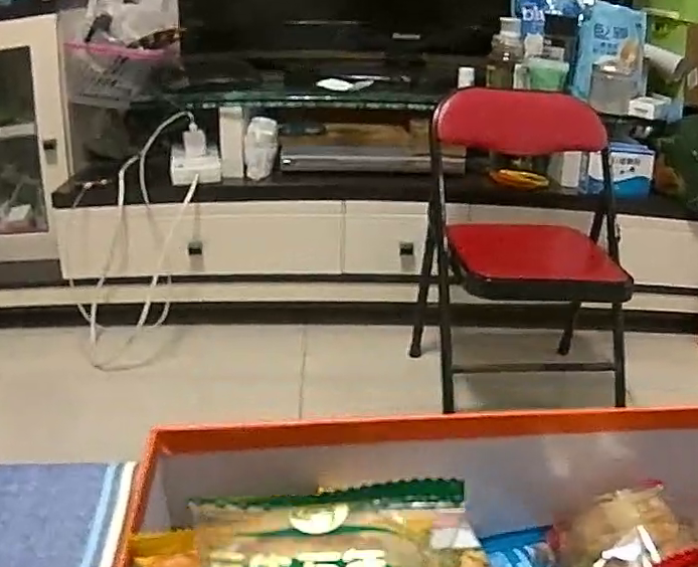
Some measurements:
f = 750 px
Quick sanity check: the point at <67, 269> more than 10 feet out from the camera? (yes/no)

No

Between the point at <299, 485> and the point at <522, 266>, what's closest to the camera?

The point at <299, 485>

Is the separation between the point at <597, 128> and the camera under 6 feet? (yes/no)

Yes

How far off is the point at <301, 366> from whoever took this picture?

4.5 feet

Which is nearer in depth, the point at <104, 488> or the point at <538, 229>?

The point at <104, 488>

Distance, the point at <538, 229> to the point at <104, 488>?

3.3 feet

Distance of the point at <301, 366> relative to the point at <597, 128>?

2.2 feet

